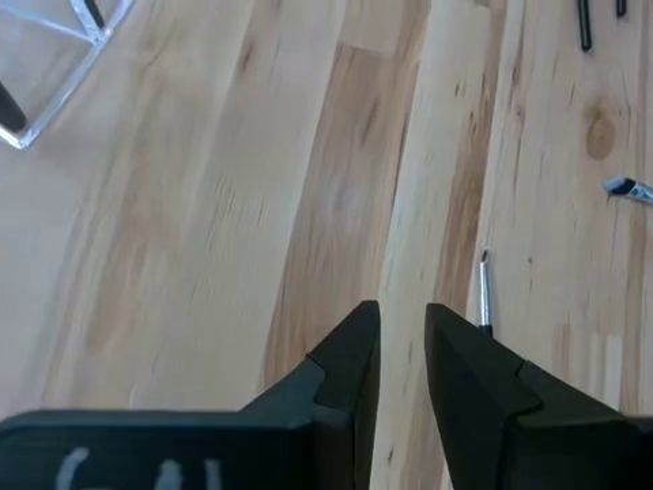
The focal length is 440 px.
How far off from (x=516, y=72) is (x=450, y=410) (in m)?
0.21

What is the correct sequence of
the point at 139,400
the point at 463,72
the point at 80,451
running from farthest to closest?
1. the point at 463,72
2. the point at 139,400
3. the point at 80,451

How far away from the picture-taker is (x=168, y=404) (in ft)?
0.60

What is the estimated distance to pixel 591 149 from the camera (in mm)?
229

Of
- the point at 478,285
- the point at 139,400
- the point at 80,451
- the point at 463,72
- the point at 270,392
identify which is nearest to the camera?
the point at 80,451

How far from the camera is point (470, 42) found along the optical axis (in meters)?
0.23

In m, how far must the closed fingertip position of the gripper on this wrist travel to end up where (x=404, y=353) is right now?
0.09

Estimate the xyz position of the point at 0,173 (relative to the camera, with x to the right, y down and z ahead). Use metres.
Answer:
(-0.132, -0.029, 0.192)

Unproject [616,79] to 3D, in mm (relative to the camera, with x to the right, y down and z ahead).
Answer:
(169, -97, 240)

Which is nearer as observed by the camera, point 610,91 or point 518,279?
point 518,279

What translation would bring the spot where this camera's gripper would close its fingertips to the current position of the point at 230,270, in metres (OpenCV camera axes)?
(-0.062, -0.009, 0.087)

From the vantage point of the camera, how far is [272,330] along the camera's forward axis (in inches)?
7.56

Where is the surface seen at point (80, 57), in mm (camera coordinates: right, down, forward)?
(-108, -83, 206)

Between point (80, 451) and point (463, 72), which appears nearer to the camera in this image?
point (80, 451)

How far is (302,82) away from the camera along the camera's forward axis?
0.711 ft

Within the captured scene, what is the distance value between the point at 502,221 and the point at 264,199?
0.12 m

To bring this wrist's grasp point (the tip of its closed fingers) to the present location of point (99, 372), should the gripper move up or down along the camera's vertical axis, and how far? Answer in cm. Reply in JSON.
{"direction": "down", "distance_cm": 3.0}

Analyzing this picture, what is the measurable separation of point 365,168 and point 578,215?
0.12 m

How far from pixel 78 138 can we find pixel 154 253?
60 mm

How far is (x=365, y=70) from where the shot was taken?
0.728 ft

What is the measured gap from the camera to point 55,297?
0.608 feet

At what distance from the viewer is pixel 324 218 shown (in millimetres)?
204

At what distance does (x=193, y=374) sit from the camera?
185 millimetres

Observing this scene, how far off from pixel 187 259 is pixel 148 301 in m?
0.02

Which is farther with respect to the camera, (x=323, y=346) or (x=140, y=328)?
(x=140, y=328)

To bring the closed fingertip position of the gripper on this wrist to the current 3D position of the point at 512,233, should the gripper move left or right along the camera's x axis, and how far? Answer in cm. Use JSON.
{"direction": "right", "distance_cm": 7.3}

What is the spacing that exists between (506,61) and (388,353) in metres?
0.17
